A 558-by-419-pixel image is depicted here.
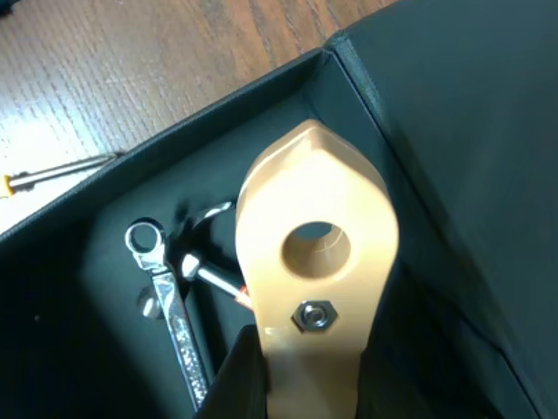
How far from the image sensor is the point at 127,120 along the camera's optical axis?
215 mm

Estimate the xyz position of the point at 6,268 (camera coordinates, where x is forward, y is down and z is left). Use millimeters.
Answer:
(207, 27, 127)

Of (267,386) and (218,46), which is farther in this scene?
(218,46)

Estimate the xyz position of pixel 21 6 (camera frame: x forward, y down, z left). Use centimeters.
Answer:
(20.5, -9.5, 12.1)

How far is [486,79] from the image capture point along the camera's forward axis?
173 mm

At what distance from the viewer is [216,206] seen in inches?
8.62

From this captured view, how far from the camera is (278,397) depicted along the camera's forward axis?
6.8 cm

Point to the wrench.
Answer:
(171, 311)

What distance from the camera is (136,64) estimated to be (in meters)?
0.212

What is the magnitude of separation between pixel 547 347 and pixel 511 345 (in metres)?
0.019

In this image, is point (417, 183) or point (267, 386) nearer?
point (267, 386)

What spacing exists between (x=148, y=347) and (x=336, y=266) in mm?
181

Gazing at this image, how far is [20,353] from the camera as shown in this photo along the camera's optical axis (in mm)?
203

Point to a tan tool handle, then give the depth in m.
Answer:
[311, 260], 0.077 m

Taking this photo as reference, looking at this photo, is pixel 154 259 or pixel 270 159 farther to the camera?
pixel 154 259

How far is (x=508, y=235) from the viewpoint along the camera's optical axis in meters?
0.171

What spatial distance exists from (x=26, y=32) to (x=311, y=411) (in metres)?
0.218

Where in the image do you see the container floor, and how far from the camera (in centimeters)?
(6, 322), 20.3 centimeters

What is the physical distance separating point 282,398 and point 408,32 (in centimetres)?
13.2

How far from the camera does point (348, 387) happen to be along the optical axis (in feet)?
0.254
